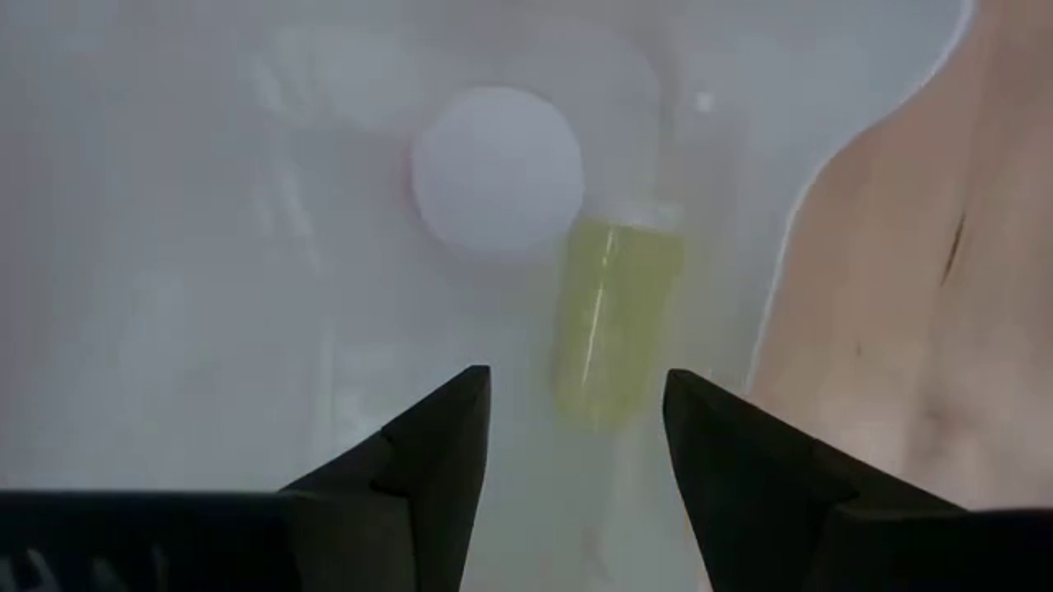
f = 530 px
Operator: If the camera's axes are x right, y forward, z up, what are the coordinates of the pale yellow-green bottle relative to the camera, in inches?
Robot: (1.1, 6.4, 0.4)
